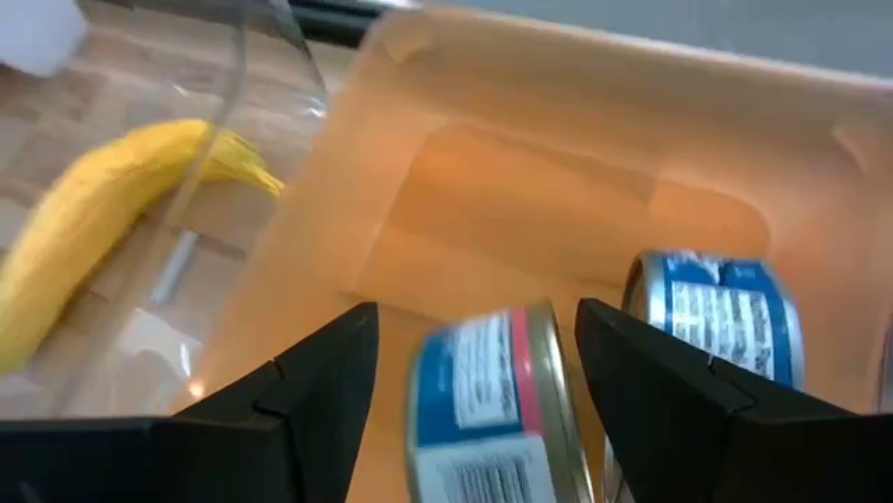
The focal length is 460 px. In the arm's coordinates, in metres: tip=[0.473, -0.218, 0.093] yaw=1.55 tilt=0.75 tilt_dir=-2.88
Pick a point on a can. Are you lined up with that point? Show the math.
Can: pixel (494, 452)
Going straight down, the gripper lands at: (499, 337)
Gap right in the picture ≈ -0.001 m
Gap up in the picture ≈ -0.028 m
Picture right, in the arm's axes = (cos(yaw), sin(yaw)) = (cos(1.55), sin(1.55)) = (0.021, 1.000)
Picture up, in the arm's axes = (-sin(yaw), cos(yaw)) = (-1.000, 0.021)
Move = gap right * picture right + gap up * picture up = -0.001 * (0.021, 1.000) + (-0.028) * (-1.000, 0.021) = (0.028, -0.002) m
Goal = tip + move = (0.473, -0.218) + (0.028, -0.002) = (0.501, -0.220) m
Distance to move = sqrt(0.028^2 + (-0.002)^2) = 0.028 m
Lined up (within 0.02 m)? 0.028 >= 0.02, so no
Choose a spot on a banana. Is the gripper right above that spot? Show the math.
Banana: pixel (85, 214)
Going straight down, the gripper lands at: (499, 337)
Gap right in the picture ≈ -0.210 m
Gap up in the picture ≈ 0.074 m
Picture right, in the arm's axes = (cos(yaw), sin(yaw)) = (cos(1.55), sin(1.55)) = (0.021, 1.000)
Picture up, in the arm's axes = (-sin(yaw), cos(yaw)) = (-1.000, 0.021)
Move = gap right * picture right + gap up * picture up = -0.210 * (0.021, 1.000) + 0.074 * (-1.000, 0.021) = (-0.078, -0.208) m
Goal = tip + move = (0.473, -0.218) + (-0.078, -0.208) = (0.395, -0.426) m
Distance to move = sqrt((-0.078)^2 + (-0.208)^2) = 0.222 m
Lined up (within 0.02 m)? 0.222 >= 0.02, so no
